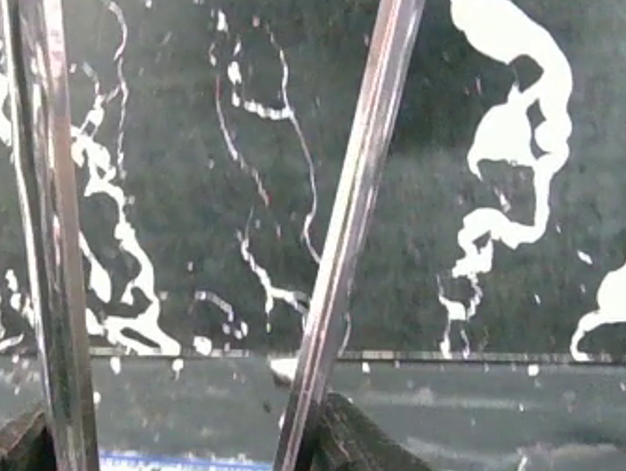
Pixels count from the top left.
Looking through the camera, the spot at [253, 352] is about 26cm away.
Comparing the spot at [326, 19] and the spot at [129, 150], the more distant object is the spot at [129, 150].
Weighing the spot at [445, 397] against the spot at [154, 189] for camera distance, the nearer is the spot at [154, 189].
